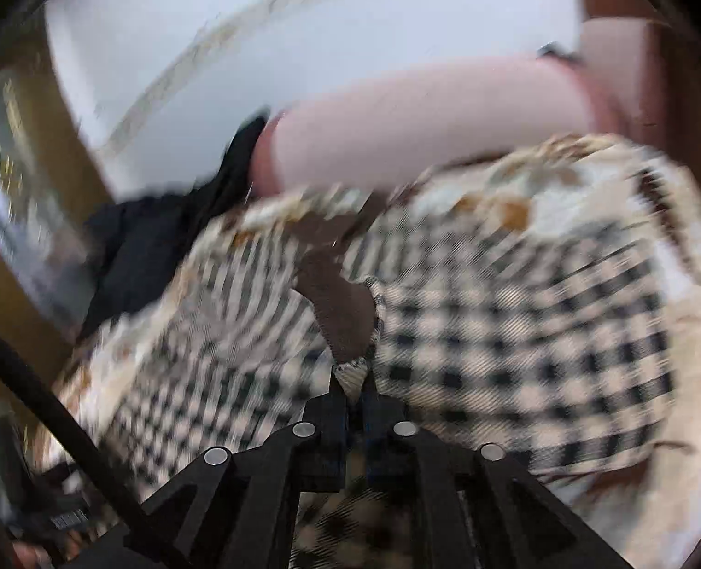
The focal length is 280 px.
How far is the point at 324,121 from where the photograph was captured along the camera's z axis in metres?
0.476

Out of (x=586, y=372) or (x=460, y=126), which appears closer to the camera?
(x=586, y=372)

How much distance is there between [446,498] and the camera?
45mm

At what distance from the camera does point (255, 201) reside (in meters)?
0.608

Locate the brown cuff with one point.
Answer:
[342, 314]

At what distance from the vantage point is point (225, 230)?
1.680ft

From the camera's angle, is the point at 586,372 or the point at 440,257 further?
the point at 440,257

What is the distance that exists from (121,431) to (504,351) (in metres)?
0.393

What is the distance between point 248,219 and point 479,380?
0.485m

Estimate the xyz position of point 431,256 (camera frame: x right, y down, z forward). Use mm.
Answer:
(75, -26, 257)

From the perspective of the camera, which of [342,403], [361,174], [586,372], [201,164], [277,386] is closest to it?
[342,403]

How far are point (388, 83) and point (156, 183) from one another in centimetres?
104.8

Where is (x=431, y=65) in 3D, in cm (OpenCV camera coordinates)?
(15.5, -42.0, 40.6)

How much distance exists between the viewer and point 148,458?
182 mm

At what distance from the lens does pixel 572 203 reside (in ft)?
0.846

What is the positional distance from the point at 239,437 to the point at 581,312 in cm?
26.5

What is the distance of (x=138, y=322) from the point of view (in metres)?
0.407

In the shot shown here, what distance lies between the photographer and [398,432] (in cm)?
7.2
